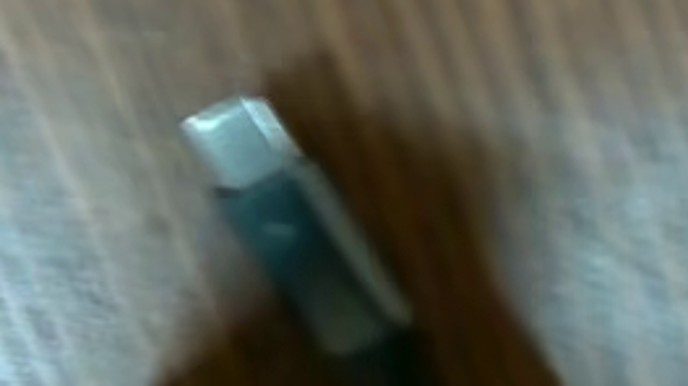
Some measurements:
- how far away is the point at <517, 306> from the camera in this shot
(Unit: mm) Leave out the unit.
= 96
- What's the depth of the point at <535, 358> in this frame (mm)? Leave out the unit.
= 97
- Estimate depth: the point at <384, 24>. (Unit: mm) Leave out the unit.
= 90
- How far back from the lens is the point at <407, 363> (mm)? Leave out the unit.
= 97
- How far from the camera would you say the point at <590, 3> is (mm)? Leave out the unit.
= 89
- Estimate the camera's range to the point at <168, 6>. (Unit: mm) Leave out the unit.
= 89
